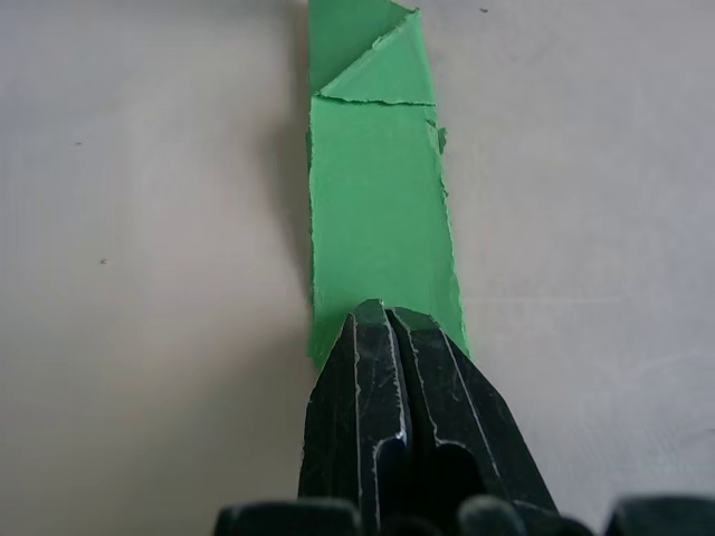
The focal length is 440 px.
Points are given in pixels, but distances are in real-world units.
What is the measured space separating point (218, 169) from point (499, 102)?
0.295 ft

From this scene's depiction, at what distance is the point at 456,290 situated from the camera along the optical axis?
0.364 feet

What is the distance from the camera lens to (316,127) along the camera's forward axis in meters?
0.122

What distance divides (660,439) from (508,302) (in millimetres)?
44

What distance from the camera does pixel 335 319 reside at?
0.339 feet

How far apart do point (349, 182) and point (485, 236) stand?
0.040 meters

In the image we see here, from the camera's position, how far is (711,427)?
0.096 m

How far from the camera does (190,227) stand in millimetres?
115

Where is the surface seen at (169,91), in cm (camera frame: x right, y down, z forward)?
(-5.8, -5.4, 13.4)

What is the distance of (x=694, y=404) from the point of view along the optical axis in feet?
0.326

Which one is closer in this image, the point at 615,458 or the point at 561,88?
the point at 615,458

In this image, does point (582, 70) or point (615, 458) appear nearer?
point (615, 458)

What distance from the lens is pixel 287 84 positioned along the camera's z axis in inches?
5.35

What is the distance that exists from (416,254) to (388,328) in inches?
1.46

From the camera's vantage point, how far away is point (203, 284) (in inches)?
4.29

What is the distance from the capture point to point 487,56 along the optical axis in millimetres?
147

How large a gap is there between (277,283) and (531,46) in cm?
12.2

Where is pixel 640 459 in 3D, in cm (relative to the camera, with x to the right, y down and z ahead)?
(6.2, 4.3, 9.4)

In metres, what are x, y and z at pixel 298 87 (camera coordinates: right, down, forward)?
(-0.018, -0.055, 0.136)

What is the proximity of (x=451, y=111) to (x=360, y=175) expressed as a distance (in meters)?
0.044

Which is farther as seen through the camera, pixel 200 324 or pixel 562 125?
pixel 562 125
